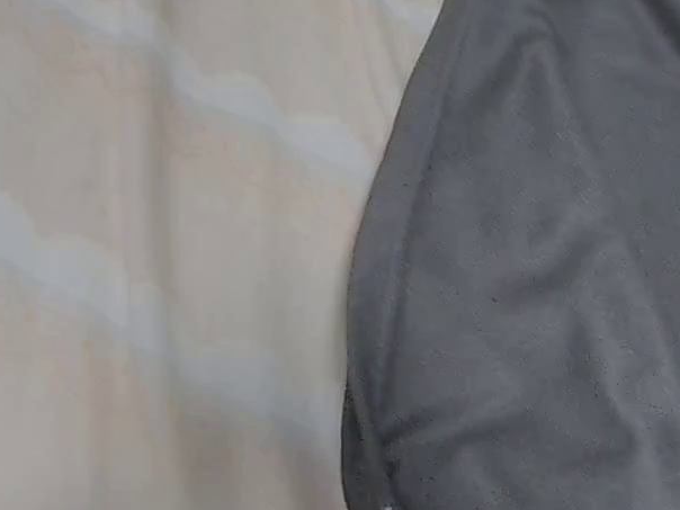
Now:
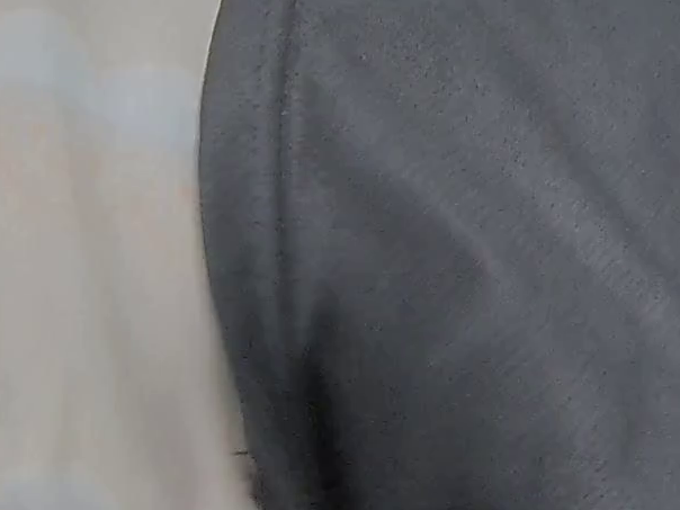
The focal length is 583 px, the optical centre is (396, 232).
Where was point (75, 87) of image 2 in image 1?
[282, 402]
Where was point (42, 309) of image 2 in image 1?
out of view
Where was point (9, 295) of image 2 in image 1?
out of view
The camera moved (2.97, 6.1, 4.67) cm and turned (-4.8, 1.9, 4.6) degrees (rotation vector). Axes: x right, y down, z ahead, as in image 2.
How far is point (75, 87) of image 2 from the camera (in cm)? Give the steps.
Match in image 1: (282, 402)
Lens distortion: too large to triangulate
Depth ≈ 10.0 cm
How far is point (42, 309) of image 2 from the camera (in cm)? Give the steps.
Match in image 1: out of view, so can't triangulate
Depth ≈ 8.8 cm
